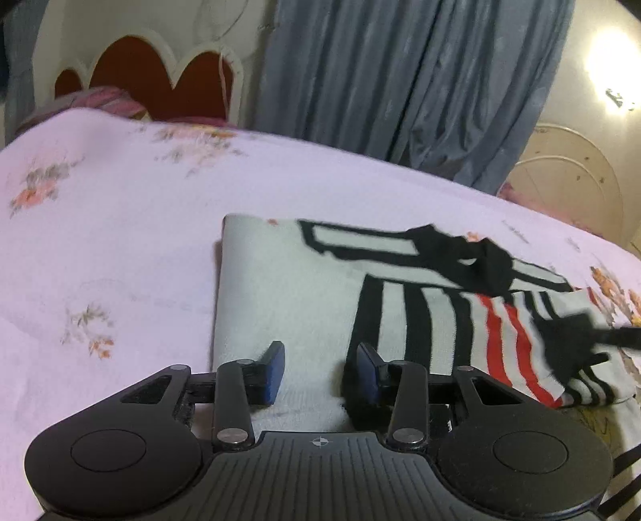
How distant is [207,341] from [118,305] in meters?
0.073

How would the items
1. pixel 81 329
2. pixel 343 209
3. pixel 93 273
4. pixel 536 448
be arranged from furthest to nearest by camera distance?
pixel 343 209 → pixel 93 273 → pixel 81 329 → pixel 536 448

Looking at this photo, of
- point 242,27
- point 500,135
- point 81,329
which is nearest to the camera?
point 81,329

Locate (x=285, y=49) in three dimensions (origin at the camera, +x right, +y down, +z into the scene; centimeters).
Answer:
(-16.8, -109.0, 112.7)

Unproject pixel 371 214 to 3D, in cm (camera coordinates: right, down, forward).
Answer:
(5.9, -7.2, 34.0)

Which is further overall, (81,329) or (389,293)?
(389,293)

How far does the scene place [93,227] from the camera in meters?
0.220

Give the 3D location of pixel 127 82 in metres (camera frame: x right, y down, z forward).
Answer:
(-1.092, -1.100, 1.162)

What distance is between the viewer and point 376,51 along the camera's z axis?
1.119 m

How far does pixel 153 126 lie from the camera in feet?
1.373

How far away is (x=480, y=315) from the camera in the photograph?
22.1 cm

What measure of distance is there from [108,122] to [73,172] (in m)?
0.208

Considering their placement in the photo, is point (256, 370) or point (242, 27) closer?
point (256, 370)

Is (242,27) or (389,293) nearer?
(389,293)

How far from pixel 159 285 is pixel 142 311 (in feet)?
0.085

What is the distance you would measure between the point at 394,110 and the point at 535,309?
1362 mm

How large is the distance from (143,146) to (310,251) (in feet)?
1.075

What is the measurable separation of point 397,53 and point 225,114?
36.37 inches

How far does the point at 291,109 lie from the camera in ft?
4.346

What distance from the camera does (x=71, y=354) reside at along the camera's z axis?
134 millimetres

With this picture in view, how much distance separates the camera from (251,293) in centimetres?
19.1

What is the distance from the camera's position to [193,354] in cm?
15.9

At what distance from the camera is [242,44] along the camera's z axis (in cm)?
114.6
